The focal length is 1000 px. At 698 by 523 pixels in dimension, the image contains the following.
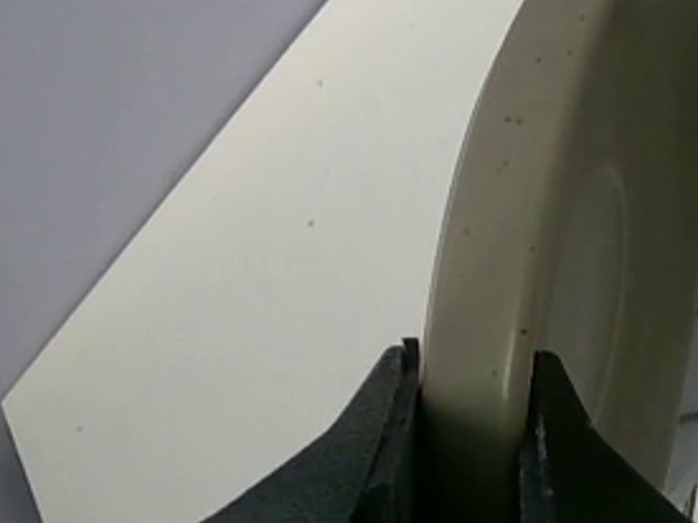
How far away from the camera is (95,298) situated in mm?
570

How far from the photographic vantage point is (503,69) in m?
0.13

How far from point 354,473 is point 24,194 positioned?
1.367ft

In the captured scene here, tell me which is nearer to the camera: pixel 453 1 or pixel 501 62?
pixel 501 62

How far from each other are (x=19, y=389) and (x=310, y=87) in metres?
0.28

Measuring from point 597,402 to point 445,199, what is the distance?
0.21 m

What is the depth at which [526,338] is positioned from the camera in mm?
113

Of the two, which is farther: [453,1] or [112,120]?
[112,120]

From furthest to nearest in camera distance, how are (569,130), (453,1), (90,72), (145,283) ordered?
(145,283) > (90,72) > (453,1) > (569,130)

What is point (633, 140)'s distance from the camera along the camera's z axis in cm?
19.1

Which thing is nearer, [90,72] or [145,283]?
[90,72]

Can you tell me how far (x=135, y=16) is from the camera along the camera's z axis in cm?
42.1

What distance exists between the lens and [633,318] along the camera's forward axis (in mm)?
205

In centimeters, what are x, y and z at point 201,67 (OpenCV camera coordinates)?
(-6.4, -8.7, 46.2)

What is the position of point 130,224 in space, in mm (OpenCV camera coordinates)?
(-110, -19, 540)

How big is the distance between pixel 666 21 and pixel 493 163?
3.19 inches

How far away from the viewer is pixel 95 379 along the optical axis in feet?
1.86

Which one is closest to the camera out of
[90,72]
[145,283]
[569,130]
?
[569,130]

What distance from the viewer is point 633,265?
20.2 centimetres

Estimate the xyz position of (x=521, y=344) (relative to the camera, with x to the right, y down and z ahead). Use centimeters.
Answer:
(2.0, 0.9, 11.3)

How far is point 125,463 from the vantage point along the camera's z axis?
0.55 m

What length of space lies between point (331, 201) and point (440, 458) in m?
0.34

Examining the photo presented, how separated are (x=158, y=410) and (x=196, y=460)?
1.50 inches
